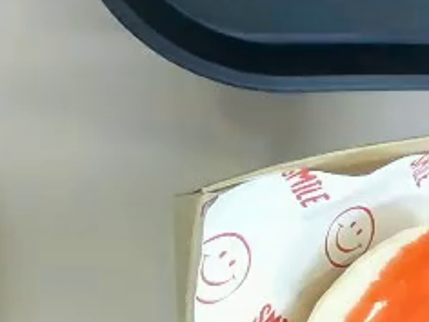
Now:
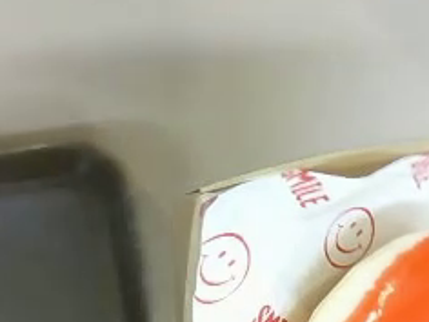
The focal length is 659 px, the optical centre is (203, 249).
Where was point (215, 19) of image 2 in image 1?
[32, 49]
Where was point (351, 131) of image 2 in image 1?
[179, 183]
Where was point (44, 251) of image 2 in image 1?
out of view
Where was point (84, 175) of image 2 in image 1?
out of view
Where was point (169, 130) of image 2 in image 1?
out of view
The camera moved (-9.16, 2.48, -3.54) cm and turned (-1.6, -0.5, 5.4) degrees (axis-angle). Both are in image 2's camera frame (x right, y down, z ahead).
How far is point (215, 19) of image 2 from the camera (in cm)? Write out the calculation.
Same point in image 1: (32, 49)
Lens distortion: too large to triangulate
Depth by eye ≈ 32.4 cm
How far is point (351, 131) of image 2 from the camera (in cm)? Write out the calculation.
Same point in image 1: (179, 183)
Lens distortion: too large to triangulate
Depth by eye ≈ 34.5 cm
